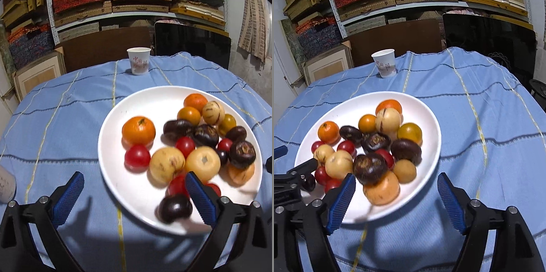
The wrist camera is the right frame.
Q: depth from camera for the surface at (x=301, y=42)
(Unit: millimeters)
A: Around 990 mm.
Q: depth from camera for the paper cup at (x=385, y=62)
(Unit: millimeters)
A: Around 382 mm.
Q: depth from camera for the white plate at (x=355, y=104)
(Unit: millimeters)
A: Around 289 mm.
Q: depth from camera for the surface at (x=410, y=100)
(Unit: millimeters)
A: Around 255 mm.
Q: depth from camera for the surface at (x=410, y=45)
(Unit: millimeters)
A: Around 1053 mm.
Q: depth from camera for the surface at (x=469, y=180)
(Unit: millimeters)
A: Around 163 mm.
